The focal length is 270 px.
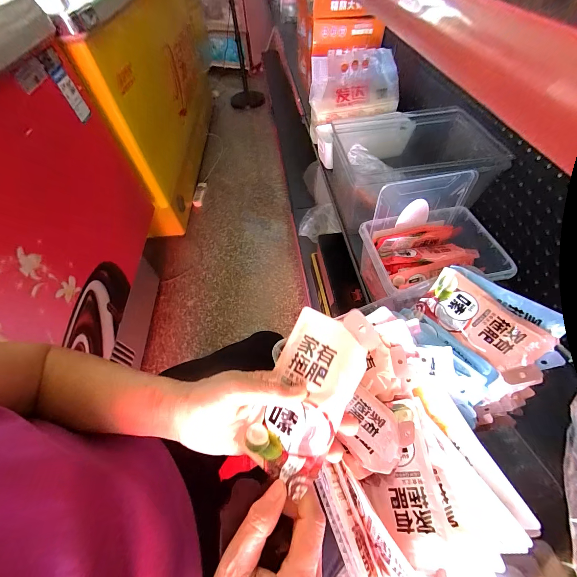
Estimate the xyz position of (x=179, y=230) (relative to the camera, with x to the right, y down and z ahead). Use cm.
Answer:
(-56.0, -29.9, 136.0)

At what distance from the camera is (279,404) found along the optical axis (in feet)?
0.72

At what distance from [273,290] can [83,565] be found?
3.326ft

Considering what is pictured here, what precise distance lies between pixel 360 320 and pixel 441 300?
0.660 feet

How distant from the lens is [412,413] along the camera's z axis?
0.30 m

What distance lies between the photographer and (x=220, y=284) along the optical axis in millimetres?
1220

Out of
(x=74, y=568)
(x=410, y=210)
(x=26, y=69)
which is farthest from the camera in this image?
(x=26, y=69)

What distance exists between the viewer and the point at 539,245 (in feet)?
1.61

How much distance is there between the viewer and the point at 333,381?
22.2cm

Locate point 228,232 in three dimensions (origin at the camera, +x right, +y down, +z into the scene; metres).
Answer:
(-0.315, -0.295, 1.401)

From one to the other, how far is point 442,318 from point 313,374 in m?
0.24

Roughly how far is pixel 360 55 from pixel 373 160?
48.7cm

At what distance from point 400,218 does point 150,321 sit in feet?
3.40

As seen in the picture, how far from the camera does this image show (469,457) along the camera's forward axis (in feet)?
0.98

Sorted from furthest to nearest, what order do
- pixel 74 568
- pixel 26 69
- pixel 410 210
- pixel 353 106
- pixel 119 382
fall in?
pixel 353 106, pixel 26 69, pixel 410 210, pixel 119 382, pixel 74 568

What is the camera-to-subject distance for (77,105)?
72.2 centimetres

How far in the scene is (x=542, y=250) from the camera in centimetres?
48.7

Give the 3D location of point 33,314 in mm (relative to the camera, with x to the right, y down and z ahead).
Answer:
(-489, 49, 510)

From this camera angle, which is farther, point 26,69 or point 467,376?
point 26,69

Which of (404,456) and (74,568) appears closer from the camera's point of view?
(74,568)

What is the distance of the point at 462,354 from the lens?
0.35 metres

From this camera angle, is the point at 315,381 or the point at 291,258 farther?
the point at 291,258

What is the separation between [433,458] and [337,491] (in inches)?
4.44
